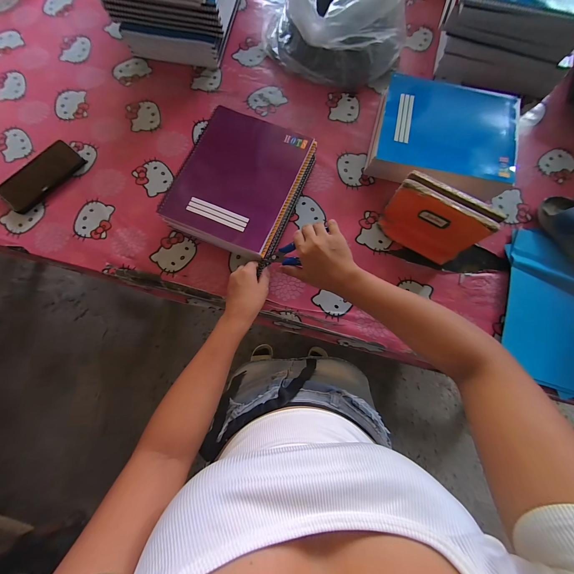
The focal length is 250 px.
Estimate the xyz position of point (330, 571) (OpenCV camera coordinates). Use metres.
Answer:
(0.027, 0.174, 0.154)

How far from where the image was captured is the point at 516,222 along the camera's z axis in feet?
1.628

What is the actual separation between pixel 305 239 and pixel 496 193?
390 mm

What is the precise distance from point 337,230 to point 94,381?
4.918ft

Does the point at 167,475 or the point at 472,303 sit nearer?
the point at 167,475

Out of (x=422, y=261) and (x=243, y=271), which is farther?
(x=422, y=261)

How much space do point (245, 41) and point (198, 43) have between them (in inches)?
4.69

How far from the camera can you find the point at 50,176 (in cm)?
51.3

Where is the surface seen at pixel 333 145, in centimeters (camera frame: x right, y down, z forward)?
(10.0, -30.1, 53.6)

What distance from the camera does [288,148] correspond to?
47.6cm

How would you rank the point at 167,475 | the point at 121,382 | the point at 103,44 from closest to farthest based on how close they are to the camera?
the point at 167,475 < the point at 103,44 < the point at 121,382

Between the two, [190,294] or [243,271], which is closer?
[243,271]

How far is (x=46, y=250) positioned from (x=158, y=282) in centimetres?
23.7

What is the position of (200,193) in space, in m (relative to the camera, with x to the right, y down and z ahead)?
(-0.153, -0.166, 0.448)

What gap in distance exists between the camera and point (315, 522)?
172 mm

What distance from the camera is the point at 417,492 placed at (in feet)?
0.609

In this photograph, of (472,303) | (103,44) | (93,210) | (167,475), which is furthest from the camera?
(103,44)

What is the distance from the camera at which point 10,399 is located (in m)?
1.274

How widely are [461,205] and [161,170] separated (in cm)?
56.5

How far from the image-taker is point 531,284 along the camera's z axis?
1.573 feet

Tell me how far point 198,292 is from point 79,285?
1.284 m

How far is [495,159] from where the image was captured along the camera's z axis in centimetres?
47.0

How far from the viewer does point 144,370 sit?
126.1cm
